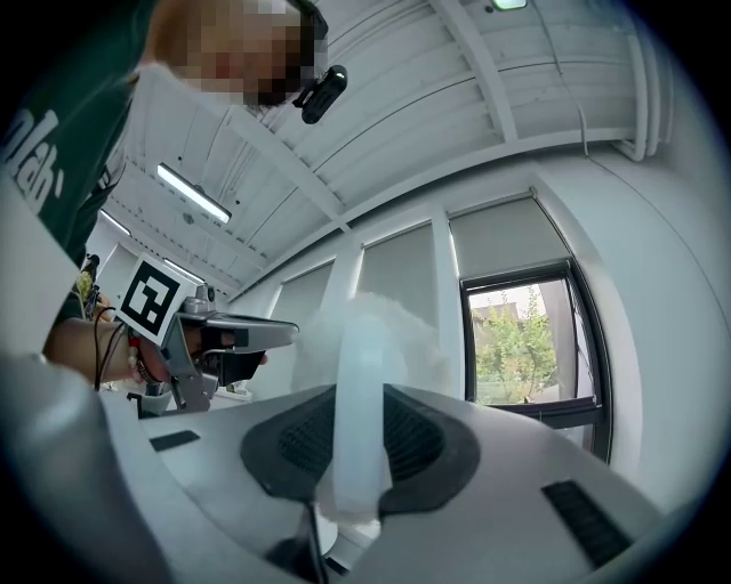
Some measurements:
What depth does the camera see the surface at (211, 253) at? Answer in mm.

Roughly 2725 millimeters from the viewpoint.

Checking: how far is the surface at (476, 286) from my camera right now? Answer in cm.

Roughly 99.5 centimeters.

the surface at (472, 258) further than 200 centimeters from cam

Nope

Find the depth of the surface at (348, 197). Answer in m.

The depth is 1.644 meters.

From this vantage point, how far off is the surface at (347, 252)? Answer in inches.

64.3 inches or so.

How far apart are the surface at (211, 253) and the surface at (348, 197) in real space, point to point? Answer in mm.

~3073 millimeters

